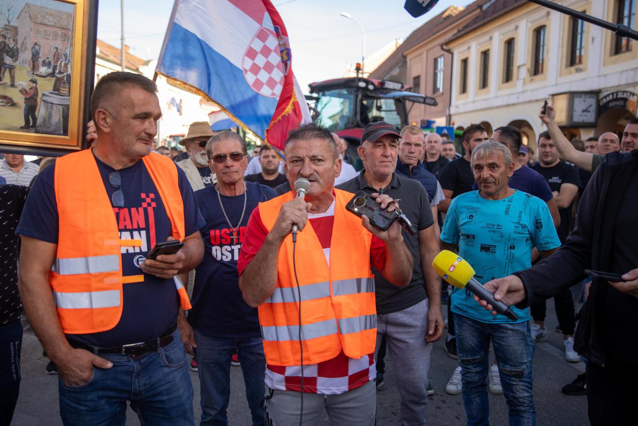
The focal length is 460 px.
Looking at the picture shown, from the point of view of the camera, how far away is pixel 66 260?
77.3 inches

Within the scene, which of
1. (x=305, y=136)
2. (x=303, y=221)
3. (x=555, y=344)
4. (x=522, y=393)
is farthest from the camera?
(x=555, y=344)

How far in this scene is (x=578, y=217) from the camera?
7.59 ft

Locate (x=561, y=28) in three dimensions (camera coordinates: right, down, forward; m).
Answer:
(8.91, -6.76, 16.86)

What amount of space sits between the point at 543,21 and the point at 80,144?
19.7 meters

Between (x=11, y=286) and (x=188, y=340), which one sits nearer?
(x=11, y=286)

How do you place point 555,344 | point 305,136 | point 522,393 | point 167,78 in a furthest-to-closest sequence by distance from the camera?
point 555,344 > point 167,78 > point 522,393 > point 305,136

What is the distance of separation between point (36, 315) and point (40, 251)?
0.88 feet

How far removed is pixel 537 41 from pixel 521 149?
15.2m

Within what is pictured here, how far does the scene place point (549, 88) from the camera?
17641mm

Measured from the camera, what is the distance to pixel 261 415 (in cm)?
300

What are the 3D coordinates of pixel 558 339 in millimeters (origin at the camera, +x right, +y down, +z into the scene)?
(2856, 1502, 5469)

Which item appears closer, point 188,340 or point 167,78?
point 188,340

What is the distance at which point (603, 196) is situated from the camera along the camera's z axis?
209 centimetres

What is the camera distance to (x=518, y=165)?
433 cm

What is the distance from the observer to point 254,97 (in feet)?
13.8

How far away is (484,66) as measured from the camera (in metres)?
22.7

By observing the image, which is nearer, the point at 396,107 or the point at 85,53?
the point at 85,53

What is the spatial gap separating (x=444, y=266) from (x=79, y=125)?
77.8 inches

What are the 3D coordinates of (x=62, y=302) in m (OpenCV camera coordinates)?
(-1.10, 0.38, 1.97)

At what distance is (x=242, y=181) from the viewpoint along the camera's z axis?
3385 millimetres

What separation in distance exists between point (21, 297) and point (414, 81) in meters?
31.5

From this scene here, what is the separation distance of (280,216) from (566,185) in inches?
181
